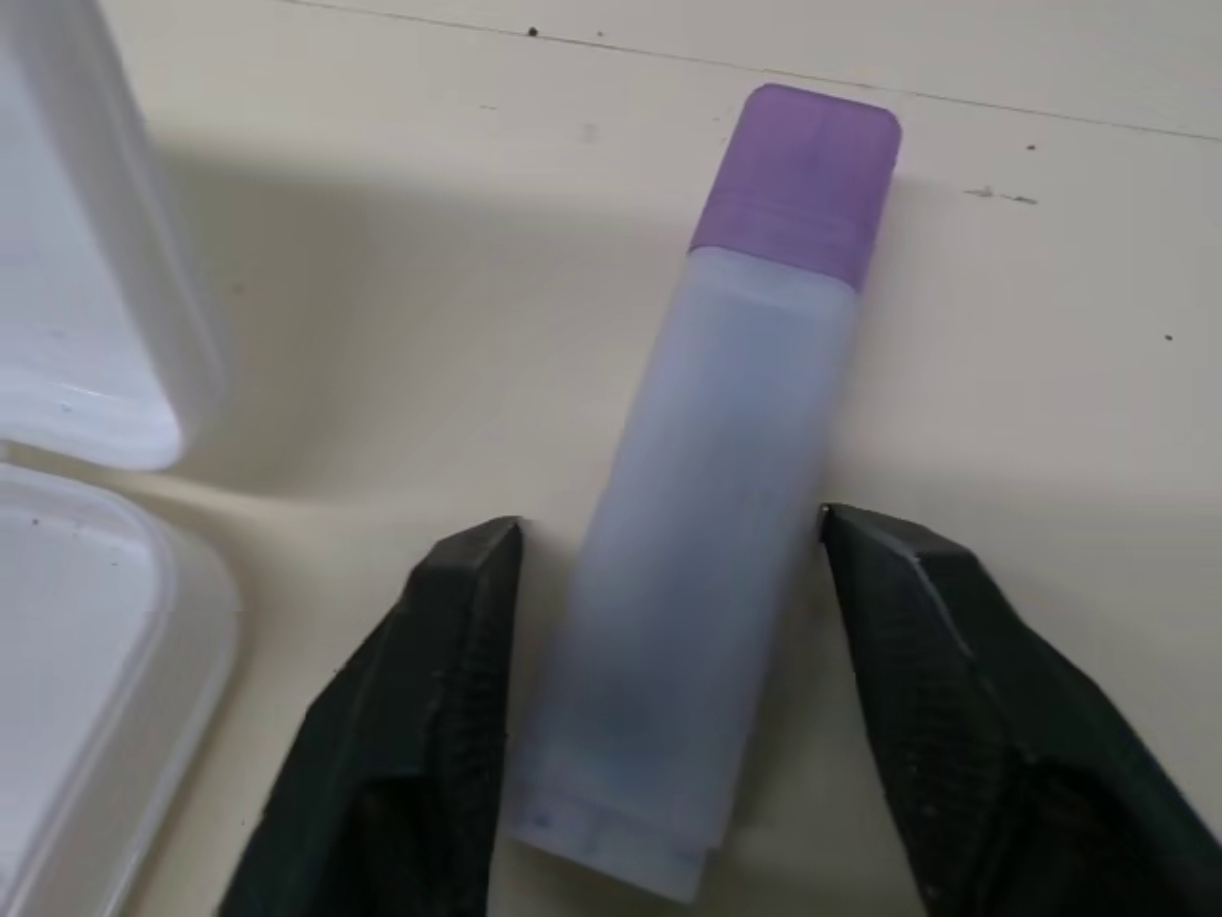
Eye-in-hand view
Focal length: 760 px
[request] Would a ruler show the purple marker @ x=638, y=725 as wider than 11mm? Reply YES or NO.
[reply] YES.
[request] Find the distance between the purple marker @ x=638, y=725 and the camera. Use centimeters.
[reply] 8.3
